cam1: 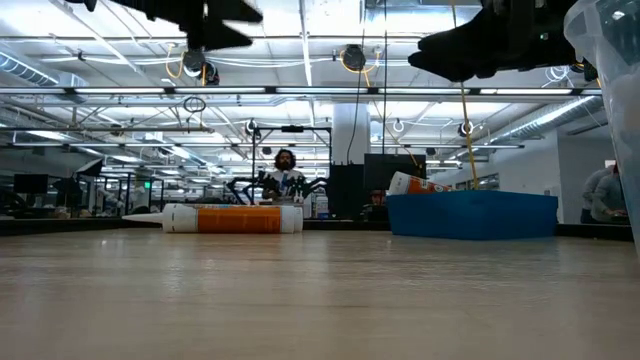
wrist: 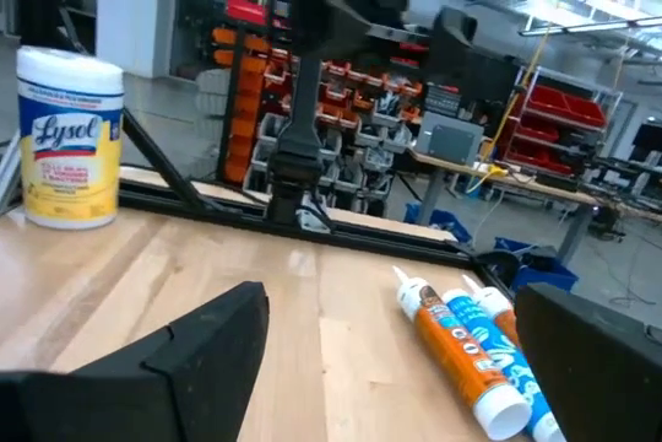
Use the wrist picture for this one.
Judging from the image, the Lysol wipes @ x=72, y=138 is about 21.6 cm long.
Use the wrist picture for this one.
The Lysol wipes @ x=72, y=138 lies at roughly 47.1 cm from the camera.
